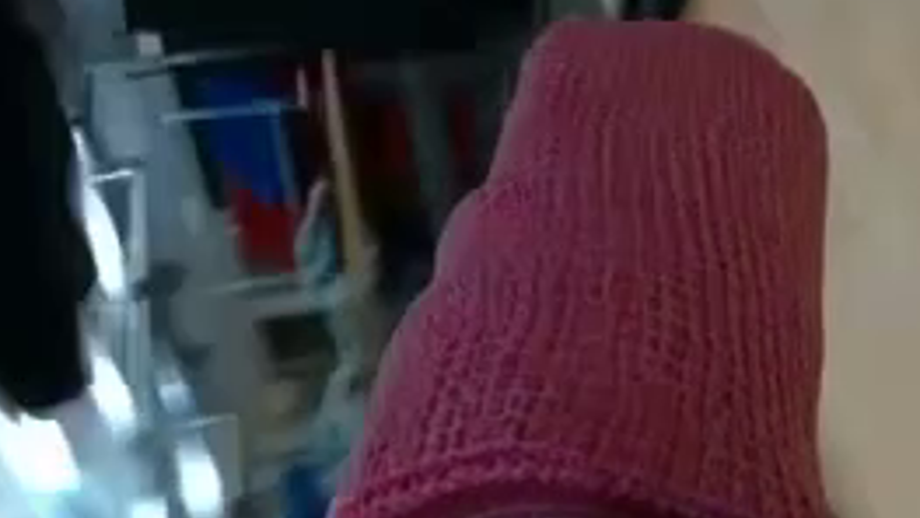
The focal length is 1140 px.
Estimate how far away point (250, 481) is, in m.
5.328
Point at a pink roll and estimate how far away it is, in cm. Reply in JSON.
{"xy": [599, 376], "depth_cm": 9.7}
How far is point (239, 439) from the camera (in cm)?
533.4
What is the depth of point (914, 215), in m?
0.452
